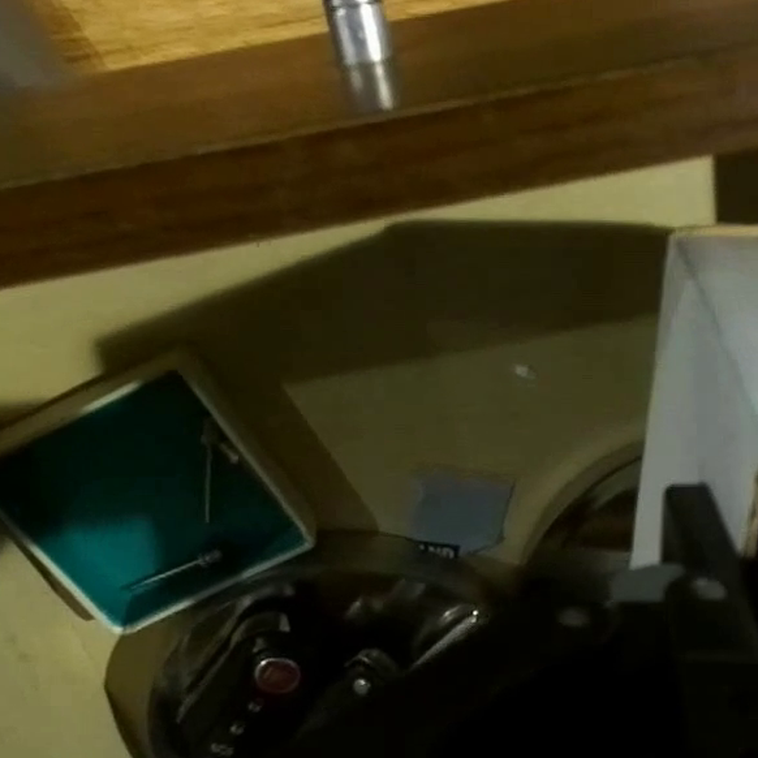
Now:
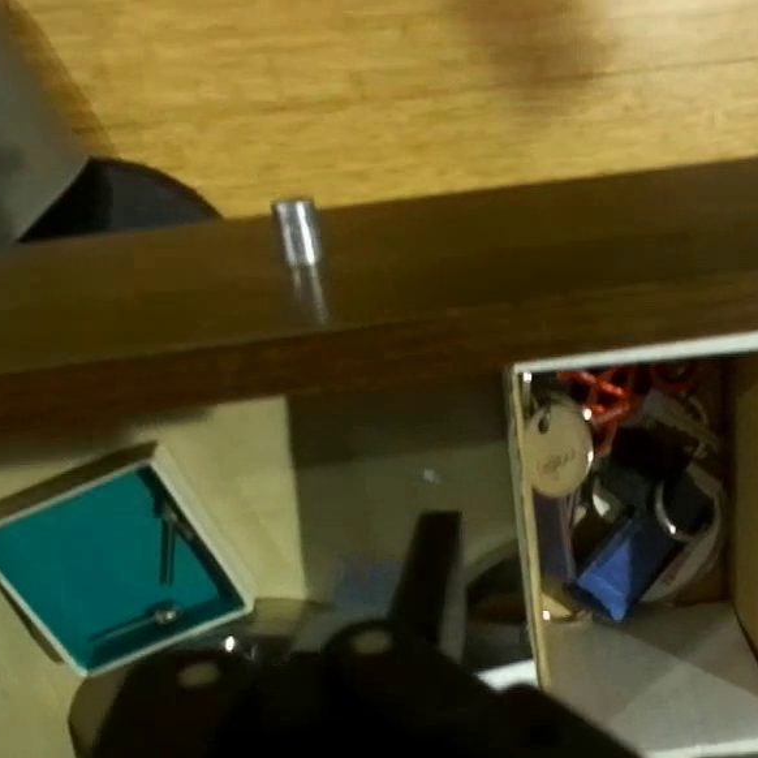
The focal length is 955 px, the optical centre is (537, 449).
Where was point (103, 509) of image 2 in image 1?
[125, 432]
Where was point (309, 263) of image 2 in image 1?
[373, 60]
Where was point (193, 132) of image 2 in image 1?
[194, 51]
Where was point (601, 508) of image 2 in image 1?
hidden
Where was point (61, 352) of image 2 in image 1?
[38, 169]
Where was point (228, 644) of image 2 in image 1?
[286, 588]
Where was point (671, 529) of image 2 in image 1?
out of view
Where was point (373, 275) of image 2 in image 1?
[470, 59]
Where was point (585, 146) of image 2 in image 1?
hidden
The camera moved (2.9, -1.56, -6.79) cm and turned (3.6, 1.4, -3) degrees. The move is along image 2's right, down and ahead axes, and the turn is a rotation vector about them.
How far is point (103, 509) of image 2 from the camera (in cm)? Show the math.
Same point in image 1: (125, 432)
Lens distortion: small
Without the rotation = (125, 432) rotated by (-3.6, -1.4, 3) degrees = (97, 470)
Shift in y = 470 - 509 = -39 px
Pixels from centre = 470 - 449 = 21 px
Depth = (focal length * move down - pixels from centre * move ahead) / shift = (955 * (-1.56) - 21 * (-6.79)) / (-39) = (-1489.8 - (-142.59)) / (-39) = -1347.21 / (-39) = 34.5 cm
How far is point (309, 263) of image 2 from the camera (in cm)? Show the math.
Same point in image 1: (373, 60)
Lens distortion: small
Without the rotation = (373, 60) rotated by (-3.6, -1.4, 3) degrees = (372, 118)
Shift in y = 118 - 263 = -145 px
Pixels from centre = 118 - 449 = -331 px
Depth = (focal length * move down - pixels from centre * move ahead) / shift = (955 * (-1.56) - (-331) * (-6.79)) / (-145) = (-1489.8 - 2247.49) / (-145) = -3737.29 / (-145) = 25.8 cm
